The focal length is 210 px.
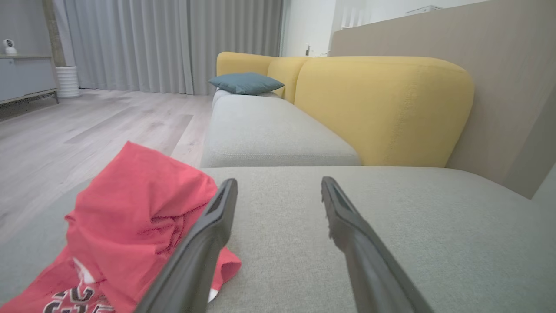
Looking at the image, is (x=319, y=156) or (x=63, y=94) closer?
(x=319, y=156)

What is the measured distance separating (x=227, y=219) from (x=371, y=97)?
850mm

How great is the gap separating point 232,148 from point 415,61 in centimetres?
66.5

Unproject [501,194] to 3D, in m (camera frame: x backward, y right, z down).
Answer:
(-0.507, 0.563, 0.072)

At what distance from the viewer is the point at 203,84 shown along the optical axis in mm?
3528

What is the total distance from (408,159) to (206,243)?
831 mm

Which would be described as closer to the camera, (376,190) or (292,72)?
(376,190)

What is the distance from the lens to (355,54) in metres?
1.458

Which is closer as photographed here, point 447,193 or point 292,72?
point 447,193

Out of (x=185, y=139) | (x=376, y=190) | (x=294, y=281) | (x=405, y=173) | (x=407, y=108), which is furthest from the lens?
(x=185, y=139)

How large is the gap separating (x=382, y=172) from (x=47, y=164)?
163.5 centimetres

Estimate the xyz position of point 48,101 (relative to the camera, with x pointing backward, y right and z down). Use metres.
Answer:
(-2.282, -2.632, -0.737)

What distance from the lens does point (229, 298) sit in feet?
0.720

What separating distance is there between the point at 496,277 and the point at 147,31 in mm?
4137

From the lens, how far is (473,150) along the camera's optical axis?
0.736m

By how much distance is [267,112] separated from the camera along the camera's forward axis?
1.076 meters

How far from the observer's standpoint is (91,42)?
2938 mm

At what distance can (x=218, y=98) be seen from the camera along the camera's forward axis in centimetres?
154.1

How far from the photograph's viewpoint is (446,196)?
0.452m

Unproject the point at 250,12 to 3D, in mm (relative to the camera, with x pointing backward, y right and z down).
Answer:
(-3243, -431, -2382)

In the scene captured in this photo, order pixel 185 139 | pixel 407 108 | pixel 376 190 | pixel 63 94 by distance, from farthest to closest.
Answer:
pixel 63 94 > pixel 185 139 > pixel 407 108 > pixel 376 190

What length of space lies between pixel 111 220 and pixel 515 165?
997mm

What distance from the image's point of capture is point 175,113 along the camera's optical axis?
2.322m
